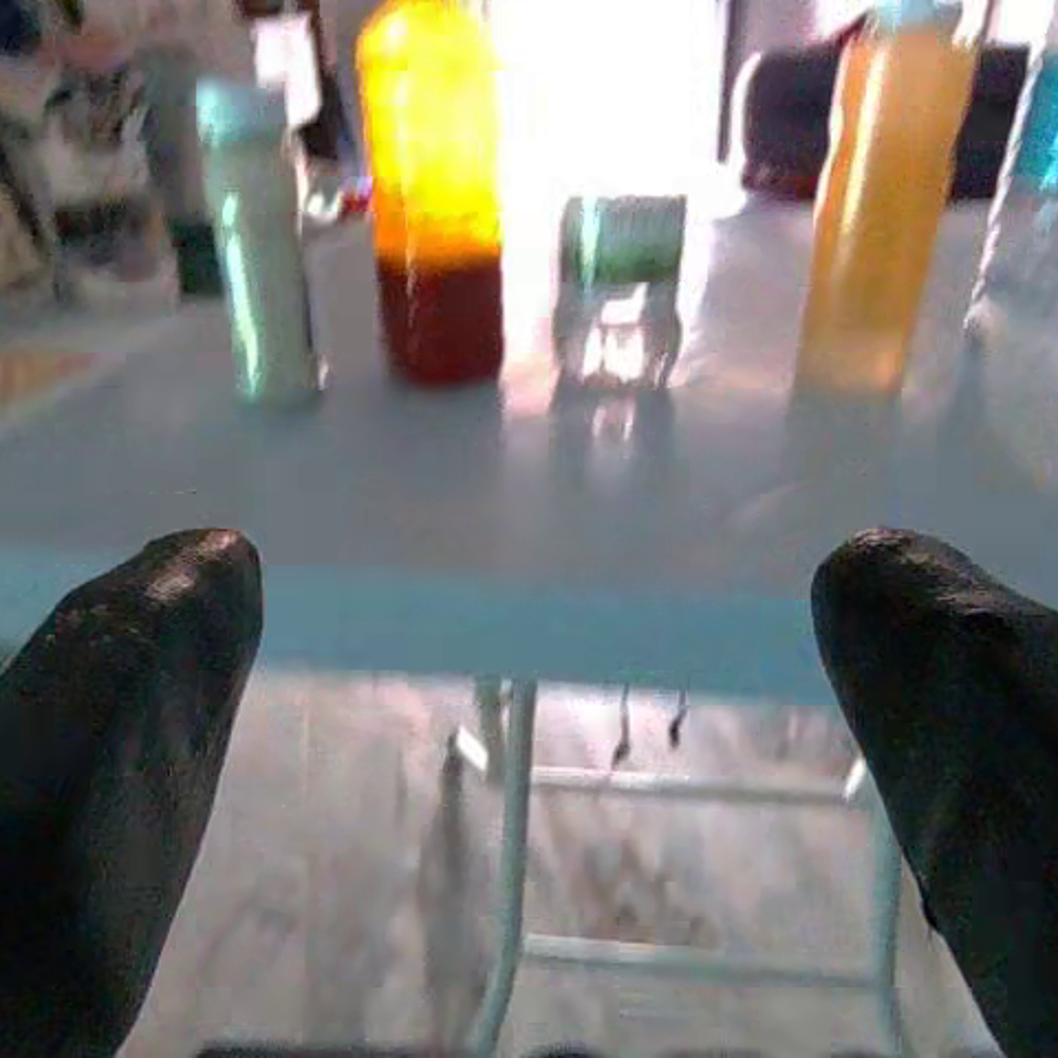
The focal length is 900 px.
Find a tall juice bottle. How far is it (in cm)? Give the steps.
Location: (430, 188)
Endpoints: (372, 195), (496, 191)
Apparent span = √((496 − 372)² + (195 − 191)²) = 124 px
Real span ≈ 5.3 cm
Distance from the camera = focal length × real span / apparent span = 900 × 5.3 / 124 = 38.5 cm
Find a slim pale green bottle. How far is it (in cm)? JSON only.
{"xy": [254, 245], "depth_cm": 37.6}
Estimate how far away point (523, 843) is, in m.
0.784
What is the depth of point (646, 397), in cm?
40.9
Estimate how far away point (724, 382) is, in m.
0.425
